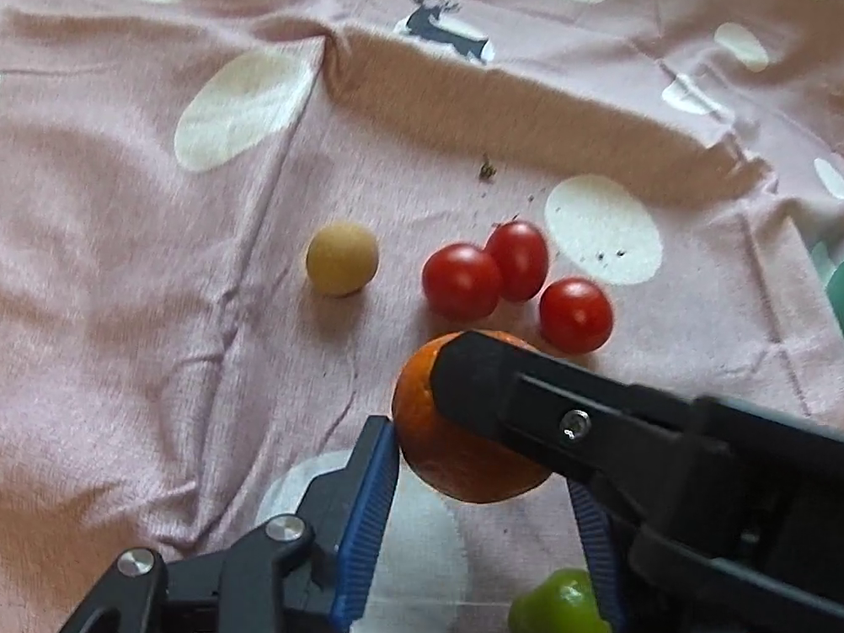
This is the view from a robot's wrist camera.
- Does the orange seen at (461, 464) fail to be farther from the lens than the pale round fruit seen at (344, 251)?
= yes
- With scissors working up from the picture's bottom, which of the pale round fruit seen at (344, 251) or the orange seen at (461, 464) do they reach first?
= the orange
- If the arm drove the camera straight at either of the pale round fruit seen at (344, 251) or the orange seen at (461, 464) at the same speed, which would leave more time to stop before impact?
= the pale round fruit
